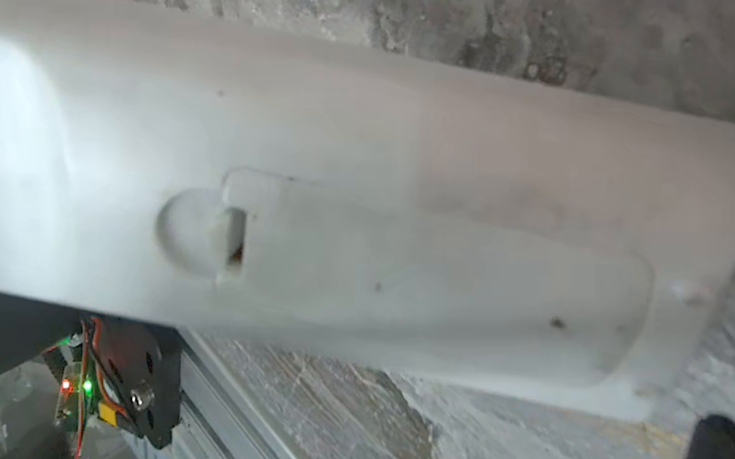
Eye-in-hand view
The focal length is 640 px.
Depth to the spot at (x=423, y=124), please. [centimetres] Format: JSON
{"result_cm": 8.3}
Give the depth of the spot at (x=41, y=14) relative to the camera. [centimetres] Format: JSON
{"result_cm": 8.3}
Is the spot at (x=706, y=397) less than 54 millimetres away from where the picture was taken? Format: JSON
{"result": false}
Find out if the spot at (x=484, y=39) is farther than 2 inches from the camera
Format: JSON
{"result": true}
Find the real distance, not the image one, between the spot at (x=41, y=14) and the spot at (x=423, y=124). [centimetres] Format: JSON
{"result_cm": 5.3}
